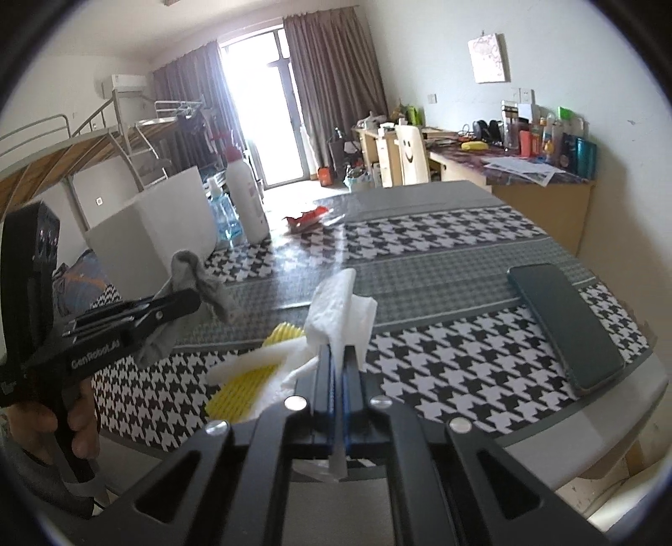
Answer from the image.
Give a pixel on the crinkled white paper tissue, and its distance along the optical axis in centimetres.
(340, 311), 12.8 centimetres
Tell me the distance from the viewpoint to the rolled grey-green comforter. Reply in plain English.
I don't see a rolled grey-green comforter.
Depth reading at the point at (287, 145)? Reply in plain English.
Roughly 345.7 centimetres.
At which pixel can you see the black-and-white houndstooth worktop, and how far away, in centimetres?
(441, 235), 34.2 centimetres
